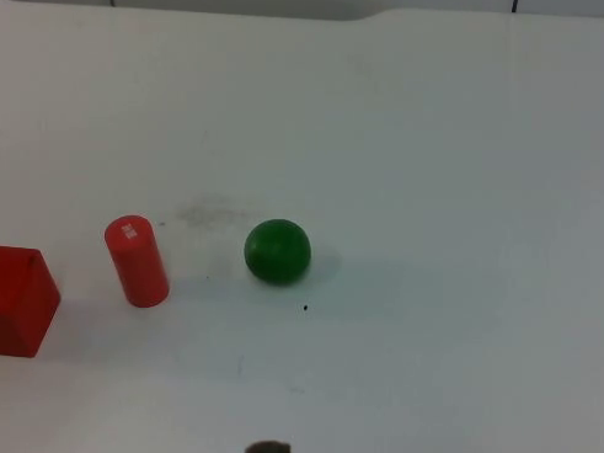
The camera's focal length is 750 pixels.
> Exceeds 6 cm in width: the red cylinder?
No
